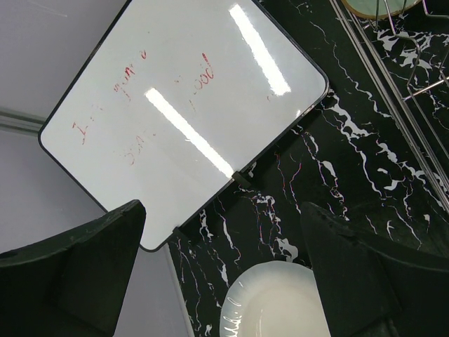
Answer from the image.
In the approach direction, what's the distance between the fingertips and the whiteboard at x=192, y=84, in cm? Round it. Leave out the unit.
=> 28
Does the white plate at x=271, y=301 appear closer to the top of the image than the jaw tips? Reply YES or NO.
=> NO
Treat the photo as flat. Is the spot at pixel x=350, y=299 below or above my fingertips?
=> below
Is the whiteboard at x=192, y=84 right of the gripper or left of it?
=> left
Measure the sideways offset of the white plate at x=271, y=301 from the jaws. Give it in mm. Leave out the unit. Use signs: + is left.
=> -66
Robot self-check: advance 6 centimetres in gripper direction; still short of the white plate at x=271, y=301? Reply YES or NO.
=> NO
